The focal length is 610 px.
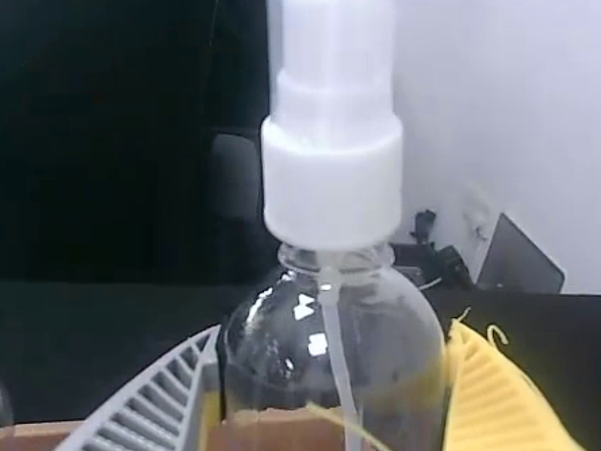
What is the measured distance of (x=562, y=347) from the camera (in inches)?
14.24

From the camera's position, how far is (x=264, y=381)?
10.8 centimetres

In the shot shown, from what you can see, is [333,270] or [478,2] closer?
[333,270]

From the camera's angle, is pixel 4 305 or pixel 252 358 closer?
pixel 252 358

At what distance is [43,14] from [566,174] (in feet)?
2.67

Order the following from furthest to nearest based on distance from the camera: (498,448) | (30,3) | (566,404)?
(30,3)
(566,404)
(498,448)

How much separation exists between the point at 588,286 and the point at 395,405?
94.0cm

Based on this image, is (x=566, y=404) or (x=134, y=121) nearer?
(x=566, y=404)

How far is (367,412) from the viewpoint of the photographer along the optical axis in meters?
0.11

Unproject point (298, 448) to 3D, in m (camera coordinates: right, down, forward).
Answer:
(0.000, 0.040, 0.109)

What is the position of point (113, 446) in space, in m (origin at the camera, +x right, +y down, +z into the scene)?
(-0.027, 0.032, 0.091)

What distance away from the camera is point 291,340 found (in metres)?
0.11

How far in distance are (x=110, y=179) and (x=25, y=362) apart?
0.723 ft

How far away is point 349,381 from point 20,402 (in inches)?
8.81

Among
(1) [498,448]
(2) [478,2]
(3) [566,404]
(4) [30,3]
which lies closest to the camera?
(1) [498,448]

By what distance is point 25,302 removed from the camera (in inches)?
13.39

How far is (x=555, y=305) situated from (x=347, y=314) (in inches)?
13.44

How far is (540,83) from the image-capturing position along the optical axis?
102.3 centimetres

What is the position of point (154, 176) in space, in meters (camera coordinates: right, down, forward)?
(-0.117, -0.039, 0.501)

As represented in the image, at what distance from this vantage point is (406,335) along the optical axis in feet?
0.36

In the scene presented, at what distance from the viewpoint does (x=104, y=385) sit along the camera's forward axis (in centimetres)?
29.1

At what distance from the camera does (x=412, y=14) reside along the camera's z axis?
1327 mm

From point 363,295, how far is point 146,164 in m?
0.41
